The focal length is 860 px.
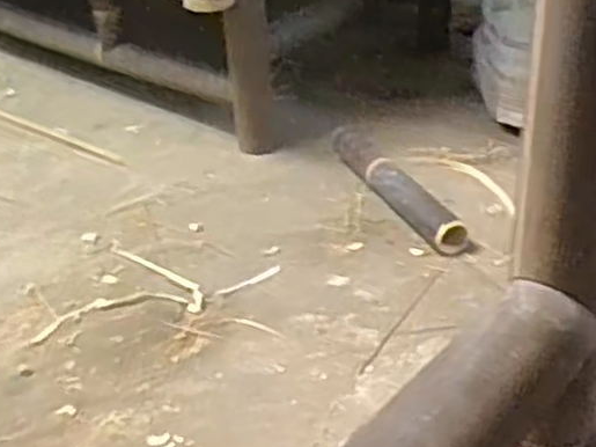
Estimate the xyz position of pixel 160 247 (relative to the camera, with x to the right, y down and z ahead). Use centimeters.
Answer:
(-22.7, 4.0, 146.3)

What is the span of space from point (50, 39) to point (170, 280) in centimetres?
138.0

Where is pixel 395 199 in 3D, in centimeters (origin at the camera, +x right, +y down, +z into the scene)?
(17.0, -4.2, 149.6)

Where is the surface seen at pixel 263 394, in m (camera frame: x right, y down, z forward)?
(-0.045, 0.225, 1.141)

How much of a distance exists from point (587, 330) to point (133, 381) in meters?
0.783

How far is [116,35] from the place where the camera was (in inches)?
72.25

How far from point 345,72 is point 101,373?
95.3 cm

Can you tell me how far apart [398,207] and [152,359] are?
0.507 m

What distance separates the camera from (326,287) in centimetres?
133.4

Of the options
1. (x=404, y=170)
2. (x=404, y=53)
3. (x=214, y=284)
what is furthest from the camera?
(x=404, y=53)

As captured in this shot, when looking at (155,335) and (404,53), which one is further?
(404,53)

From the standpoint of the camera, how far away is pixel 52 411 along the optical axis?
112.1 cm

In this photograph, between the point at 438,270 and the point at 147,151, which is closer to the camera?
the point at 438,270

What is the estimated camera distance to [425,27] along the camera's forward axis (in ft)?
6.655

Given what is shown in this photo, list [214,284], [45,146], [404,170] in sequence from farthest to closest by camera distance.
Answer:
[45,146]
[404,170]
[214,284]

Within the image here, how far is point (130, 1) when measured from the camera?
182.4cm

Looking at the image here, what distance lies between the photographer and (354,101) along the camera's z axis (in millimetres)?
1934

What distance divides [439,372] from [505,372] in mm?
35

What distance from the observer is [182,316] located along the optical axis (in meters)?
1.272

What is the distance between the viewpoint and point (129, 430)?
107.4 centimetres

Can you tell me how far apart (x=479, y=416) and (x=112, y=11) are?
1560mm

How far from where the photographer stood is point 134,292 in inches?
53.02
